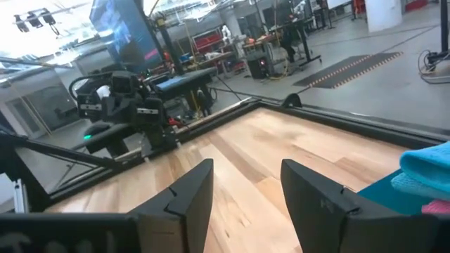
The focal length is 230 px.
Input: How far must I push the gripper forward so the fingertips line up with the blue towel at pixel [424, 162]?
Output: 5.3 centimeters
Input: The pink towel at pixel [438, 206], left or right of the fingertips, and how much?
Output: right 15.0 centimeters
Input: Tell me the sideways offset of the blue towel at pixel [424, 162] relative to the end effector.
Output: right 13.8 centimeters
Input: Vertical misalignment, gripper frame, to the pink towel at pixel [438, 206]: how much and which way?
Output: down 6.0 centimeters
Input: Approach-axis distance from fingertips to the pink towel at pixel [438, 206], please.
Output: 4.4 centimeters
